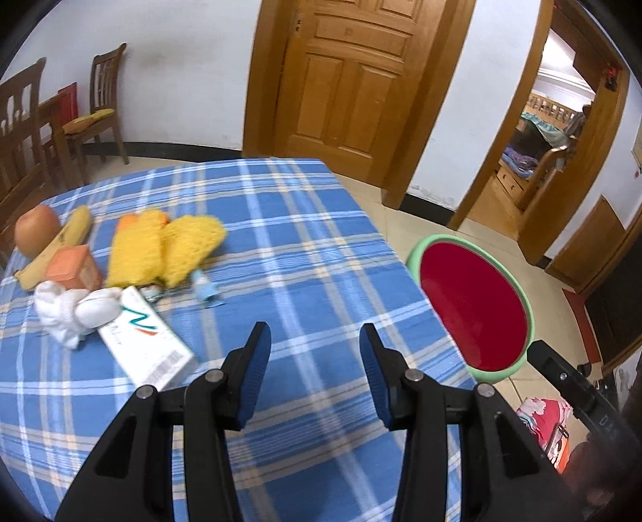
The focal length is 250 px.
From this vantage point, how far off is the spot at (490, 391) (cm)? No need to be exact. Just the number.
6
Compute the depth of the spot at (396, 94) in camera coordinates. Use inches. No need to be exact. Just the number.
43
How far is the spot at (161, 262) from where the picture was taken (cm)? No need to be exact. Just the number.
16
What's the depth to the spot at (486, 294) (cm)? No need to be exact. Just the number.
38
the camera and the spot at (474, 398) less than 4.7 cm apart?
No.
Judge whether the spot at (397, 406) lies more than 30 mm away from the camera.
Yes.
